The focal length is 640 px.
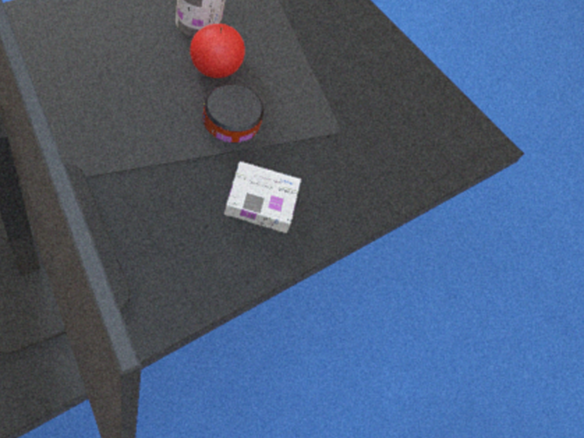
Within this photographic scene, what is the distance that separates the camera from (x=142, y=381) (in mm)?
1389

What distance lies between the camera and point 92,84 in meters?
0.896

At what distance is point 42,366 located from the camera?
0.696m

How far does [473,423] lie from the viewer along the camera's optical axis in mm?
1524

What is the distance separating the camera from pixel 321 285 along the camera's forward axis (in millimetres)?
1602

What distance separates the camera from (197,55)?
90.1cm

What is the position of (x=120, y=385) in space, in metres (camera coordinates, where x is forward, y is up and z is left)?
(0.244, -0.064, 0.066)

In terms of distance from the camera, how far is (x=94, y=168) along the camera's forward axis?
32.63 inches

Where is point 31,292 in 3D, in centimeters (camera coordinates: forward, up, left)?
(71.9, -8.7, 30.4)

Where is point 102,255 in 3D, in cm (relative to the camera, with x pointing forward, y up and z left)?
(76.1, -4.6, 23.2)

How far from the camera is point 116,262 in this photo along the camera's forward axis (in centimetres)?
76.2

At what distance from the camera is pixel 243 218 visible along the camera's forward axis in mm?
840
